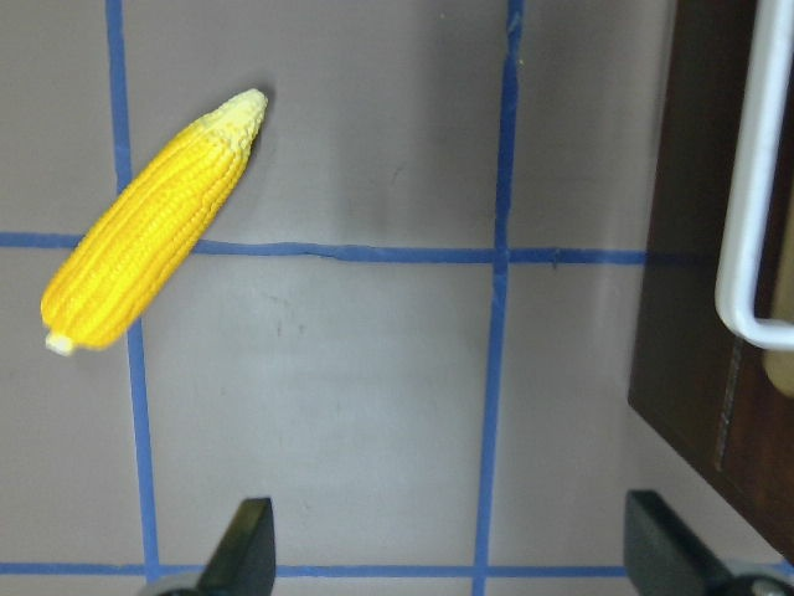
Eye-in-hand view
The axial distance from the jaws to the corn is 17.0cm.
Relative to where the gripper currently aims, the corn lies 16.5cm left and 6.5cm up.
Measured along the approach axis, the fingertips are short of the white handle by 8.8cm.
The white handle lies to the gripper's right.
